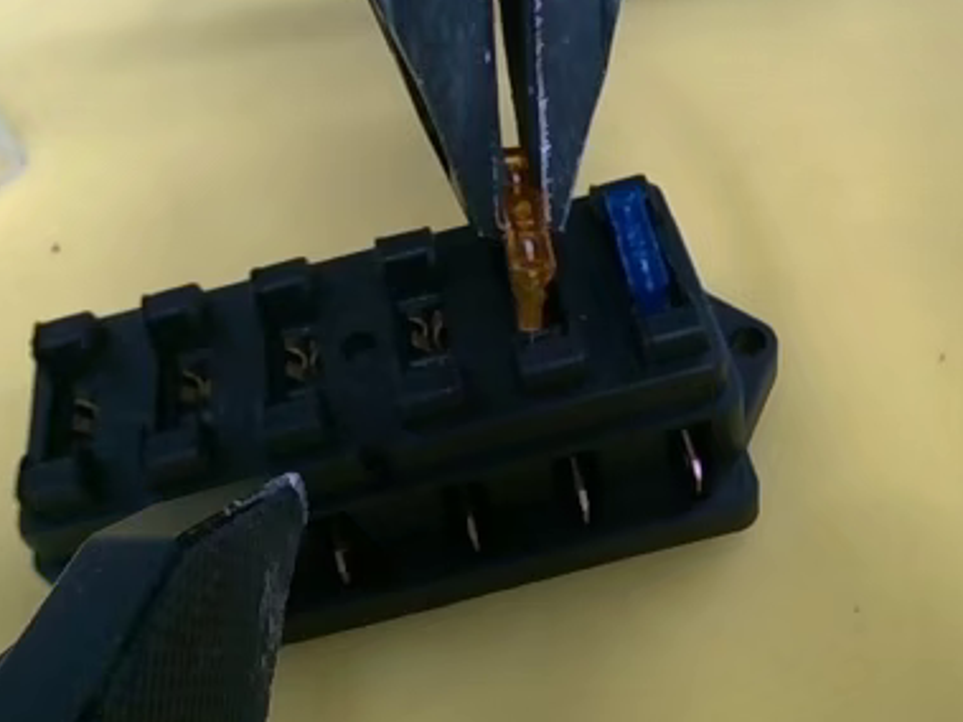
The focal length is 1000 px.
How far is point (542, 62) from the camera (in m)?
0.114
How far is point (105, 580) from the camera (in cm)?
7.1
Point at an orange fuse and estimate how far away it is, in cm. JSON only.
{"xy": [527, 247], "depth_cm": 12.3}
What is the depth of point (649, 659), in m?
0.129
